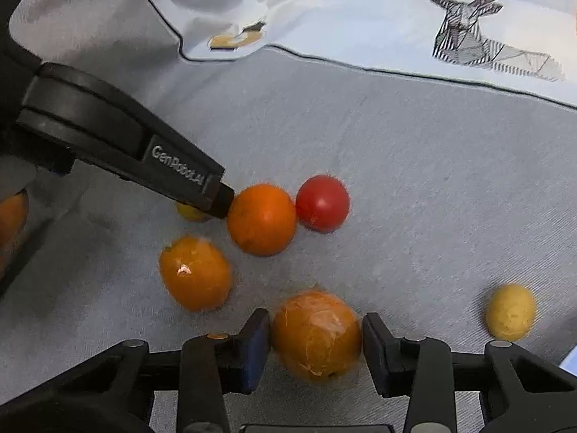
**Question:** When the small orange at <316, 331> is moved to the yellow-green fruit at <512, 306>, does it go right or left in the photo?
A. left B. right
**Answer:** B.

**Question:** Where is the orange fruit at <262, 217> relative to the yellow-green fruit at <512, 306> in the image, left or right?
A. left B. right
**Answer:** A.

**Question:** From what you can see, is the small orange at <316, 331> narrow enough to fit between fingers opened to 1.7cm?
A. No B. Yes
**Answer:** A.

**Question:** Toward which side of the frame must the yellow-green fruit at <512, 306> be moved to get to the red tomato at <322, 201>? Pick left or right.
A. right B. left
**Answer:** B.

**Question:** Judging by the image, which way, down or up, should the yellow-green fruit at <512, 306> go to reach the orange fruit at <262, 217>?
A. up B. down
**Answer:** A.

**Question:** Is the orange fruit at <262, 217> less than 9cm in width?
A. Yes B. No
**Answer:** A.

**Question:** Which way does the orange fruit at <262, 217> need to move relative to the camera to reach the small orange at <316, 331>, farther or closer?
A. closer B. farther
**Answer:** A.

